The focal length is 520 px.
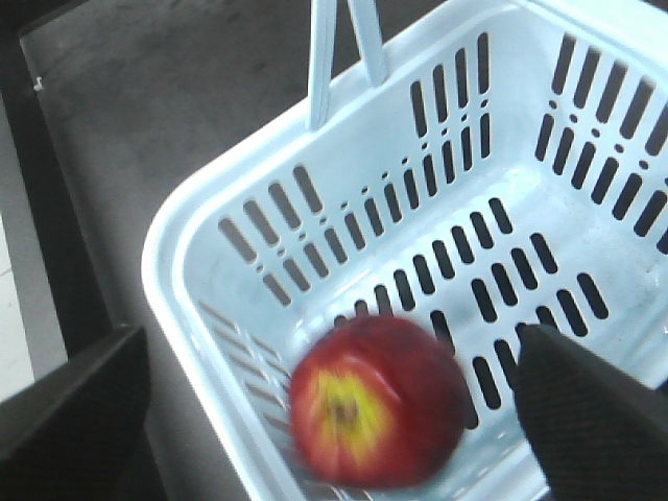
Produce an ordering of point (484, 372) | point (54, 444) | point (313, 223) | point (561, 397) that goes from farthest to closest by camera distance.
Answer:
point (484, 372) > point (313, 223) > point (561, 397) > point (54, 444)

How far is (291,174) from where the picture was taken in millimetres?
281

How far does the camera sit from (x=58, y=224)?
1.490 ft

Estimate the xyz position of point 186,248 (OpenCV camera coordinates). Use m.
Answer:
(-0.076, 0.007, 0.261)

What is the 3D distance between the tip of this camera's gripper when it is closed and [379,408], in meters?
0.12

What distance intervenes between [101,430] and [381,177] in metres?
0.24

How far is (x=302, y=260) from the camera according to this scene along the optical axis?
33.4cm

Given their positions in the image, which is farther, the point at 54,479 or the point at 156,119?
the point at 156,119

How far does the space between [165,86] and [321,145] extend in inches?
13.95

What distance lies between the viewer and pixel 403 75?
0.935ft

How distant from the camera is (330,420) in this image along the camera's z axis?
23.3 cm

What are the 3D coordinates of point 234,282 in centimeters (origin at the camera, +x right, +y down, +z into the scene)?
(-5.8, 2.7, 29.2)

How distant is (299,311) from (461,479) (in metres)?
0.14

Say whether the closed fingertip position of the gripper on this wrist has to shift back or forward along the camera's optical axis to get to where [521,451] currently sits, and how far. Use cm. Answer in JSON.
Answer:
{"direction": "forward", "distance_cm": 8.4}

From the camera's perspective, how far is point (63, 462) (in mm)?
85

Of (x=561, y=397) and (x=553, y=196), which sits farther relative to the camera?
(x=553, y=196)

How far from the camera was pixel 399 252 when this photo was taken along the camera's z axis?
381 mm

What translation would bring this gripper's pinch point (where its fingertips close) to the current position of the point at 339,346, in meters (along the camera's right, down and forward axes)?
(0.001, 0.022, 0.126)

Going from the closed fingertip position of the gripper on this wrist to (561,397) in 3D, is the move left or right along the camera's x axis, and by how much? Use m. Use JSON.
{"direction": "right", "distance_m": 0.043}

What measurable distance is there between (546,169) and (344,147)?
0.557 ft

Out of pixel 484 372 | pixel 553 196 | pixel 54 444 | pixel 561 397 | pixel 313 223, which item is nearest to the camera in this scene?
pixel 54 444

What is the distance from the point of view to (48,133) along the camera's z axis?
55.2 cm

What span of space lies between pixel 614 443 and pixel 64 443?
0.09 meters

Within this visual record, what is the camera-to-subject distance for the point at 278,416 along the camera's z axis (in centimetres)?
25.1

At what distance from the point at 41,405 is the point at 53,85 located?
2.028ft

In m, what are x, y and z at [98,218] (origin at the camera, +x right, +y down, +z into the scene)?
(-0.220, -0.015, 0.482)
